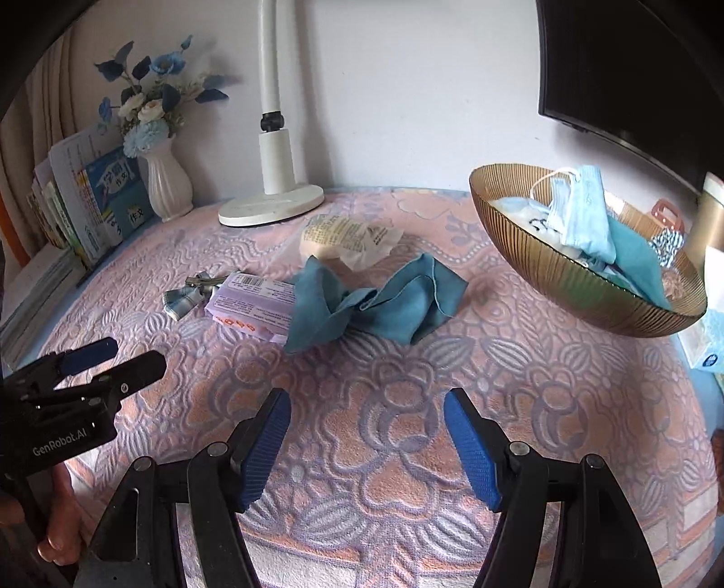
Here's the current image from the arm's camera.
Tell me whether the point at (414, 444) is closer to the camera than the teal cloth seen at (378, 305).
Yes
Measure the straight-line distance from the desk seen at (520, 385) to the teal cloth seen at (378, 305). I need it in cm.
10.2 centimetres or so.
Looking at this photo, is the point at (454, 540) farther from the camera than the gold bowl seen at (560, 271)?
No
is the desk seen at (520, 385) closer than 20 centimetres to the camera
Yes
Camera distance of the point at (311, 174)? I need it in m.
Looks like 0.431 metres.
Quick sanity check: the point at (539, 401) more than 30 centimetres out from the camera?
No
